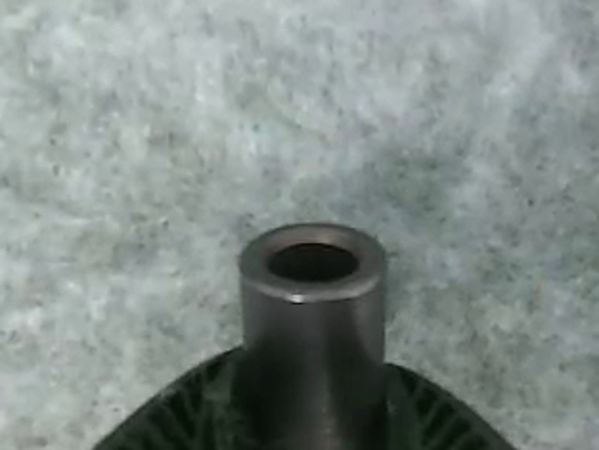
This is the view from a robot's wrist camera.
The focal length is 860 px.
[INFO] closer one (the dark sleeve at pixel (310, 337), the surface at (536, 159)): the dark sleeve at pixel (310, 337)
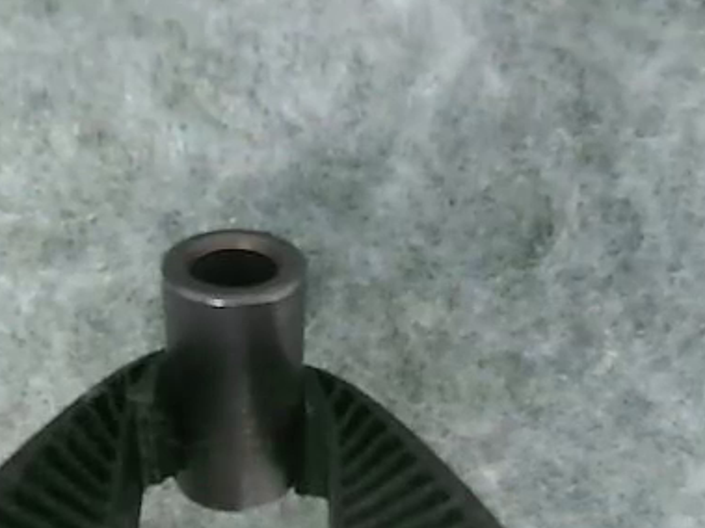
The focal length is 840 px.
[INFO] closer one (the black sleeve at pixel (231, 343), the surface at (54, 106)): the black sleeve at pixel (231, 343)
